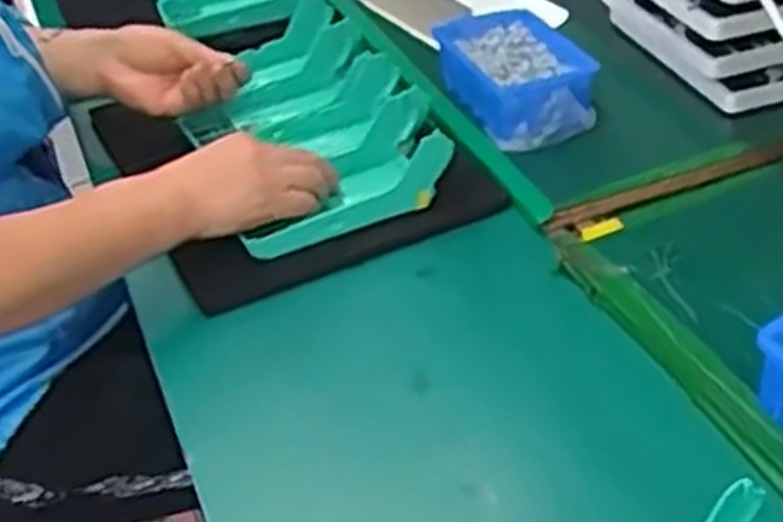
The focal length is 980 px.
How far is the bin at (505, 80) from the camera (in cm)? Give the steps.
Edge pixels: (438, 66), (599, 66)
Actual span ≈ 14.1 cm
Apparent span = 599 - 438 = 161 px
Depth = focal length · actual span / apparent span = 980 · 14.1 / 161 = 85.8 cm
